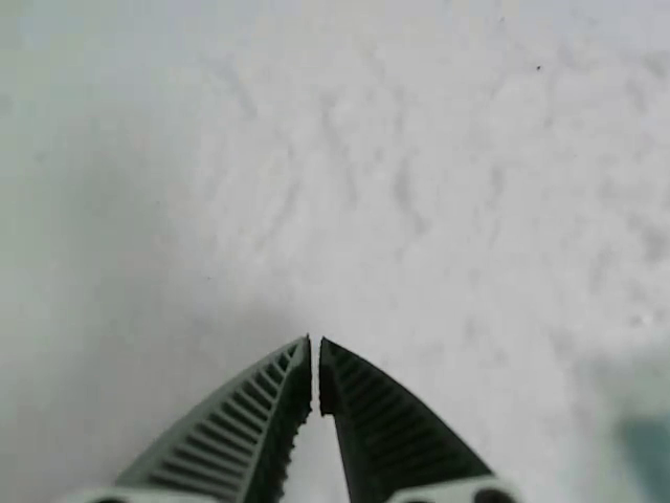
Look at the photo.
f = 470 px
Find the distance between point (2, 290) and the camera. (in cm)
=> It's roughly 17.8 cm from the lens.
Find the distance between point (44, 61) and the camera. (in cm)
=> It's roughly 20.5 cm from the lens.
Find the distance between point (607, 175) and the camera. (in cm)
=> It's roughly 16.7 cm from the lens.
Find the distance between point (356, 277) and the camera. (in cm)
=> It's roughly 16.6 cm from the lens.
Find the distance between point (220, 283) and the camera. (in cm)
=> It's roughly 17.1 cm from the lens.
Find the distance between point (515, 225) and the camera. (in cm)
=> It's roughly 16.5 cm from the lens.
